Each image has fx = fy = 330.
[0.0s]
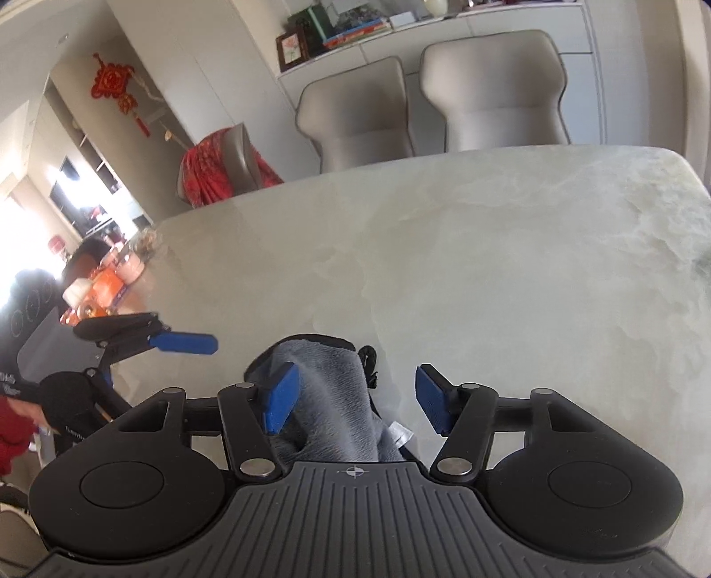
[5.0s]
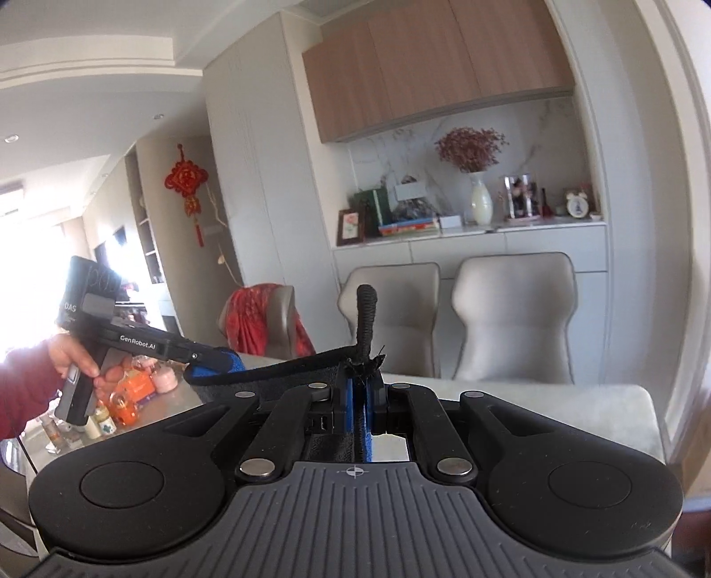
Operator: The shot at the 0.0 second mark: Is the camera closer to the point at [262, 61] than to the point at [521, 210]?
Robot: No
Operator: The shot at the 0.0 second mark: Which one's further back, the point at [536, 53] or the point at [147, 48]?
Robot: Probably the point at [147, 48].
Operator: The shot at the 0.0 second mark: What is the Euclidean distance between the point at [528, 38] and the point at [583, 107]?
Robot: Roughly 0.356 metres in a straight line.
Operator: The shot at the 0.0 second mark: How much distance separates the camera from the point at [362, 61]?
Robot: About 1.020 metres.
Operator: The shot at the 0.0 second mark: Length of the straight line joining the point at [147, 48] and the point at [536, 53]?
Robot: Approximately 1.790 metres.
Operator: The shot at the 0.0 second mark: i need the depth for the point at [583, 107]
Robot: Around 0.830 metres.
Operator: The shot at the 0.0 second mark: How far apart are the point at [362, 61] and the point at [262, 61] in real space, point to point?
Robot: About 0.452 metres, straight-line.
